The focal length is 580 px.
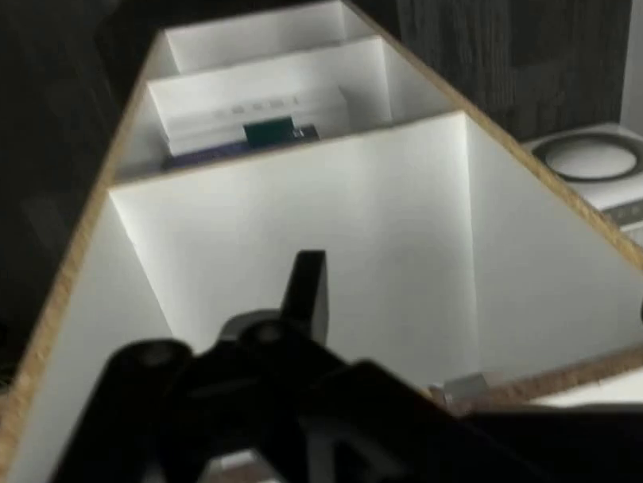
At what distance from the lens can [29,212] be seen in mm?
1294

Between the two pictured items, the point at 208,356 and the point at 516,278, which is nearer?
the point at 208,356

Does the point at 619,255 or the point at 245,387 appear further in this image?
the point at 619,255

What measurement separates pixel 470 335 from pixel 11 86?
1042 mm

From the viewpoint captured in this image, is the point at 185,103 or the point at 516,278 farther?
the point at 185,103

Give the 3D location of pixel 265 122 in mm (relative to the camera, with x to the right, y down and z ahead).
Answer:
(-58, -125, 631)

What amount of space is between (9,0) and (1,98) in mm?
180

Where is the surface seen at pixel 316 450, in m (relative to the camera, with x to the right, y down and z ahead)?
(-0.001, 0.035, 0.096)

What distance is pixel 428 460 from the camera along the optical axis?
0.241 ft

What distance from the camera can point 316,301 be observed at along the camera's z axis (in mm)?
129

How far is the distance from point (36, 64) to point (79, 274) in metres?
0.952

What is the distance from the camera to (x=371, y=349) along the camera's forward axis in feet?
1.671

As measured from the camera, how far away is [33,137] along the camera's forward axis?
122.6cm

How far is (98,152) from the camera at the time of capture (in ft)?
4.103

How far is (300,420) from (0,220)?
1.367 metres

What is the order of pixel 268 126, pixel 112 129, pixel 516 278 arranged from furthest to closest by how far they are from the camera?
pixel 112 129
pixel 268 126
pixel 516 278

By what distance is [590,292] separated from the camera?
31.6 cm

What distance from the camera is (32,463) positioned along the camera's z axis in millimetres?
262

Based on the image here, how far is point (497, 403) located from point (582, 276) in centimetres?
12.9

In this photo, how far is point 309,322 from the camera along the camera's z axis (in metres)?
0.124

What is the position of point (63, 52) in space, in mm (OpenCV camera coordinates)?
(-475, -350, 1160)

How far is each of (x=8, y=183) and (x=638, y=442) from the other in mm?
1365

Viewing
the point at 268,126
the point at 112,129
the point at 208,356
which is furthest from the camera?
the point at 112,129
